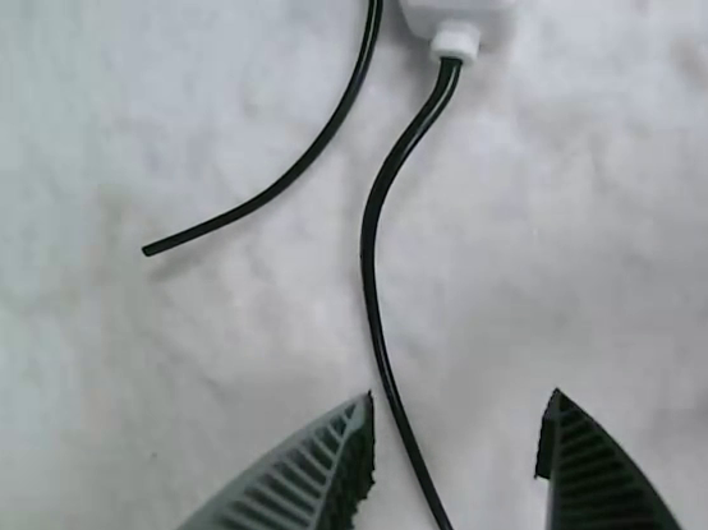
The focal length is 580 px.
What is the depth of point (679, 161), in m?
0.126
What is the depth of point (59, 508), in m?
0.160
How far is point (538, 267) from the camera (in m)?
0.132
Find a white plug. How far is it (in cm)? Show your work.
Position in the image: (456, 26)
Edges: (412, 31), (511, 31)
Size in pixels = 511 − 412 = 99 px
True size ≈ 2.2 cm
Distance from the camera = focal length × true size ÷ size in pixels = 580 × 2.2 ÷ 99 = 12.9 cm
